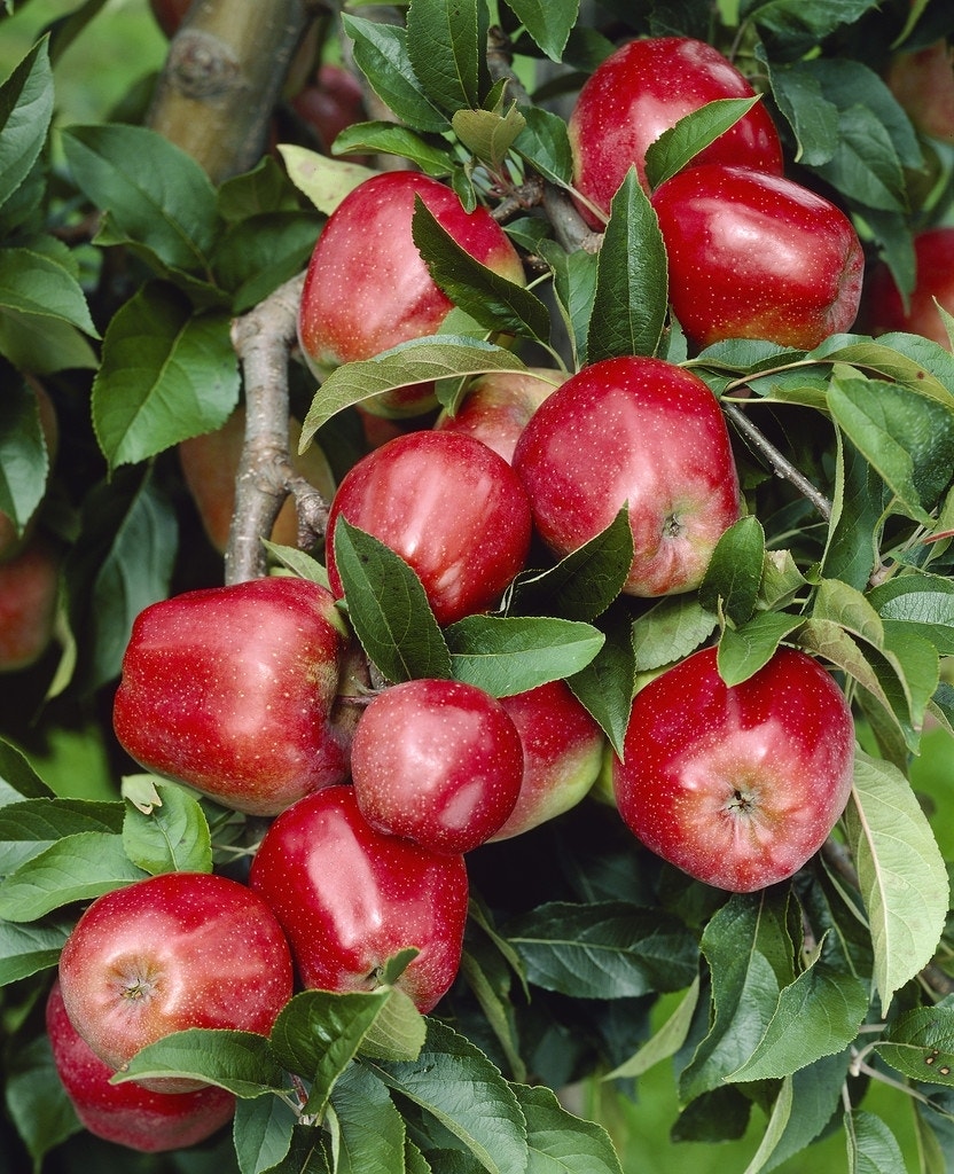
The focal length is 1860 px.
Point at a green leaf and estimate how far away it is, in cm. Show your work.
Position in the image: (404, 373)
Opposite edges: (313, 400), (503, 346)
Size in the image = √((503 − 313)² + (400 − 346)²) = 198 px
Actual size ≈ 6.2 cm
Distance = focal length × actual size / size in the image = 1860 × 6.2 / 198 = 58.2 cm
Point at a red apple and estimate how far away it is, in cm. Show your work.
Position in the image: (388, 278)
Opposite edges: (322, 376), (444, 186)
Size in the image = √((444 − 322)² + (376 − 186)²) = 226 px
Actual size ≈ 7.8 cm
Distance = focal length × actual size / size in the image = 1860 × 7.8 / 226 = 64.2 cm
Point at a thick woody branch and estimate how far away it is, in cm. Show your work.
Position in the image: (266, 433)
Opposite edges: (258, 577), (280, 286)
Size in the image = √((280 − 258)² + (577 − 286)²) = 292 px
Actual size ≈ 10.6 cm
Distance = focal length × actual size / size in the image = 1860 × 10.6 / 292 = 67.5 cm
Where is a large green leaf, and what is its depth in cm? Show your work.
Position in the image: (161, 376)
Opposite edges: (114, 468), (192, 310)
Size in the image = √((192 − 114)² + (468 − 310)²) = 176 px
Actual size ≈ 6.8 cm
Distance = focal length × actual size / size in the image = 1860 × 6.8 / 176 = 71.9 cm
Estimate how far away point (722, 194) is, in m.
0.596
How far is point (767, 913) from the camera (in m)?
0.618
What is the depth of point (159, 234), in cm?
77.0
